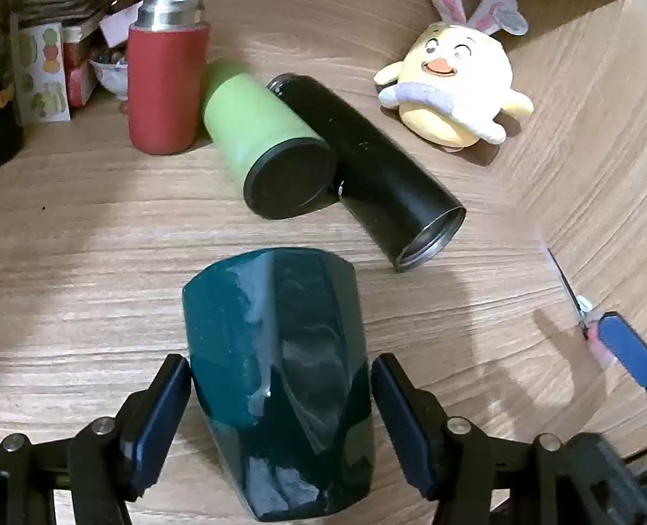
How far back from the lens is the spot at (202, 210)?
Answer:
21.1 cm
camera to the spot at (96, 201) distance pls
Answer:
18.6 cm
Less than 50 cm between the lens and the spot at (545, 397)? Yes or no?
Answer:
Yes
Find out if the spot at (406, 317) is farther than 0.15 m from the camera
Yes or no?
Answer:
Yes
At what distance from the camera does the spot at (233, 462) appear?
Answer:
8.8 cm
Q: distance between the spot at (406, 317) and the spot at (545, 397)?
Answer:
14.1 cm
